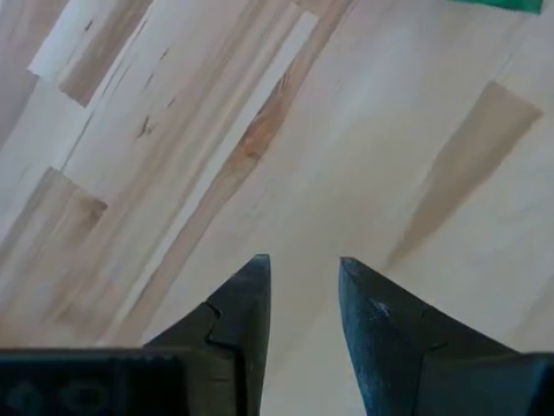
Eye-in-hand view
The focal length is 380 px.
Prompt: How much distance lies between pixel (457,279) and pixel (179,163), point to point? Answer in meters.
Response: Approximately 0.162 meters.

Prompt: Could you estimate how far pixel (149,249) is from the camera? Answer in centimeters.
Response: Roughly 21.1 centimeters.

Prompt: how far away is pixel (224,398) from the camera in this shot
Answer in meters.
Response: Looks like 0.051 meters.

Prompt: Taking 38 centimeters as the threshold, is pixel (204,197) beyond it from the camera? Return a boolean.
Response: False

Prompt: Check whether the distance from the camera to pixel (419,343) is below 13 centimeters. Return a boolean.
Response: True

